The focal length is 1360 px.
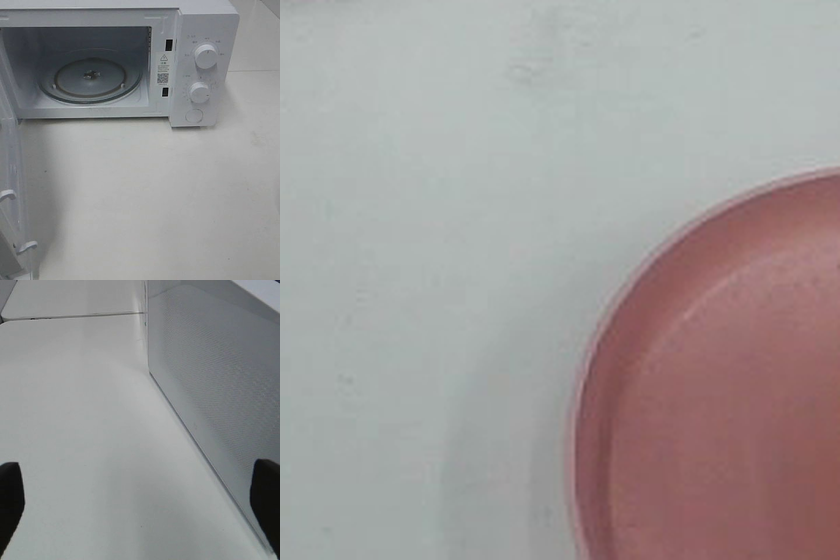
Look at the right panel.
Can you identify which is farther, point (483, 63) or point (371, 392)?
point (483, 63)

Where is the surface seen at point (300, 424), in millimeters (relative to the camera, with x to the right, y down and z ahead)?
(-77, 43, 407)

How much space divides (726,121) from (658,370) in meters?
0.114

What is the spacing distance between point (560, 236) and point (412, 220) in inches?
1.98

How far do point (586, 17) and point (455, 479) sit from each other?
0.202 m

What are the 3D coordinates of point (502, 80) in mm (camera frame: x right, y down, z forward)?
(-21, -73, 496)

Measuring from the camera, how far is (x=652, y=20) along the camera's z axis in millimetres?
512

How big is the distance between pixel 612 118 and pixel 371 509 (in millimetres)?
169

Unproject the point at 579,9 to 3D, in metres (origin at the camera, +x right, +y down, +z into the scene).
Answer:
(0.007, -0.104, 0.518)

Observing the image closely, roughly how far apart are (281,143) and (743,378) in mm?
187

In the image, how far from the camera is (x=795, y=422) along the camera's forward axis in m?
0.392

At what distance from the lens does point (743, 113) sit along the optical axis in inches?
18.91

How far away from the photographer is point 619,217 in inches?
17.84

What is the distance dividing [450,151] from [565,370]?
0.332 ft

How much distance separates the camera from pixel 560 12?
1.698 feet

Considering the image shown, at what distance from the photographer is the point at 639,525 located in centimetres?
37.4

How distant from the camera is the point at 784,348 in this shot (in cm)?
40.8

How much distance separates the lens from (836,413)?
394 mm

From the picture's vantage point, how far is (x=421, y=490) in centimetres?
39.2

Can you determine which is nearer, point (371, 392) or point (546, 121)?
point (371, 392)
